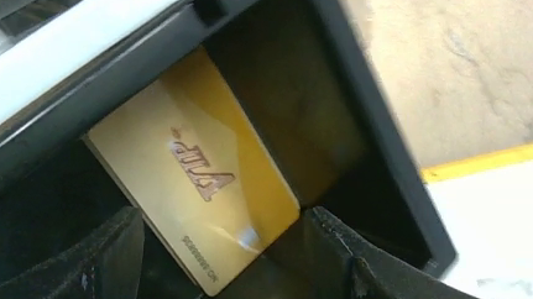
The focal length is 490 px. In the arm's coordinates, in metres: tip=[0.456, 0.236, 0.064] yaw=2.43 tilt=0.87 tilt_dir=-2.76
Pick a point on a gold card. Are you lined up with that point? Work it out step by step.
Gold card: pixel (182, 147)
Spot straight below the gripper: (172, 194)
Gap right in the picture ≈ 0.005 m
Gap up in the picture ≈ 0.017 m
Picture right, in the arm's axes = (cos(yaw), sin(yaw)) = (cos(2.43), sin(2.43)) = (-0.757, 0.653)
Picture up, in the arm's axes = (-sin(yaw), cos(yaw)) = (-0.653, -0.757)
Move = gap right × picture right + gap up × picture up = 0.005 × (-0.757, 0.653) + 0.017 × (-0.653, -0.757) = (-0.015, -0.010) m
New position = tip + move = (0.456, 0.236) + (-0.015, -0.010) = (0.441, 0.226) m
Length of the move = √((-0.015)² + (-0.010)²) = 0.018 m
Lined up (within 0.02 m)? 0.018 < 0.02, so yes
